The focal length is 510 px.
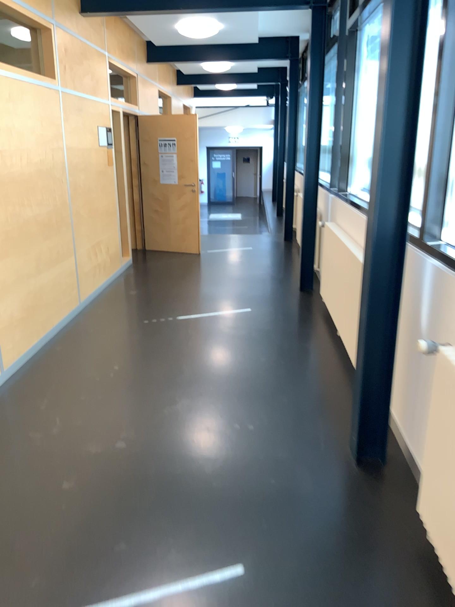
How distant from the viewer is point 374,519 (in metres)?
2.23

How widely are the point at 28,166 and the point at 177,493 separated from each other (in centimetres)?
271

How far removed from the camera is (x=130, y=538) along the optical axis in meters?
2.13

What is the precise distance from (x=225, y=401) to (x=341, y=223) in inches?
79.0

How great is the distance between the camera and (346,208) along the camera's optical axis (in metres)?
4.38

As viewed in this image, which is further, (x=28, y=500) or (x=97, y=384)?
(x=97, y=384)

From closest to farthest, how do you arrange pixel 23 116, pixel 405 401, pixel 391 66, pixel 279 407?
pixel 391 66, pixel 405 401, pixel 279 407, pixel 23 116

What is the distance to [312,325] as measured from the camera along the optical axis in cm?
466

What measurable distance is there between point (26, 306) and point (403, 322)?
108 inches

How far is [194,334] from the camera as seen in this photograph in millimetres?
4402

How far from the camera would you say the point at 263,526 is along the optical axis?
2191 mm

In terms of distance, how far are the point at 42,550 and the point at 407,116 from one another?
2.38m

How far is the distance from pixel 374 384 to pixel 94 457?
1.51 meters

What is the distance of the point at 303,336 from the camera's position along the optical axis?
4.39 metres

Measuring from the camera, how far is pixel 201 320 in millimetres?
4730

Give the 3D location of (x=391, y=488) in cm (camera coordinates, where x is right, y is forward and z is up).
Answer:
(79, 243, -92)

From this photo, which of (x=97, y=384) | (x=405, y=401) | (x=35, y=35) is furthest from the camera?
(x=35, y=35)

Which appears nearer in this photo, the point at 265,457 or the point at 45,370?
the point at 265,457

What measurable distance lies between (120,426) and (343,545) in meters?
1.45

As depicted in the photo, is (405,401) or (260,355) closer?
(405,401)

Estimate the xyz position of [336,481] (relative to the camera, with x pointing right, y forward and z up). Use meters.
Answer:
(0.54, 2.49, -0.91)

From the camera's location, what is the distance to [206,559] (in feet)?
6.64

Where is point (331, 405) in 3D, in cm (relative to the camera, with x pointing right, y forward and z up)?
(67, 321, -69)
